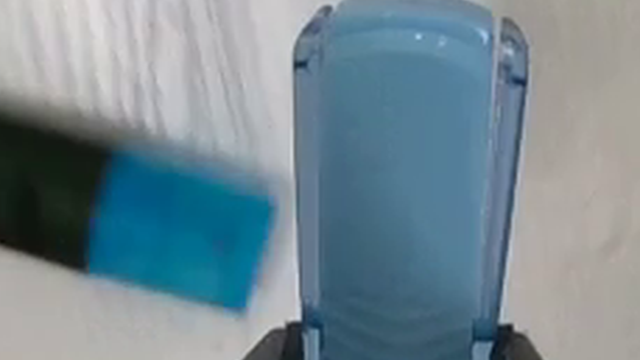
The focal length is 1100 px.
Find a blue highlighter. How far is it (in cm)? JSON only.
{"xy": [406, 79], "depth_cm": 13.2}
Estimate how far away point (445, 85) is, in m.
0.13
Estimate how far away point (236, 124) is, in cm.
22.8
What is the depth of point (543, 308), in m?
0.24
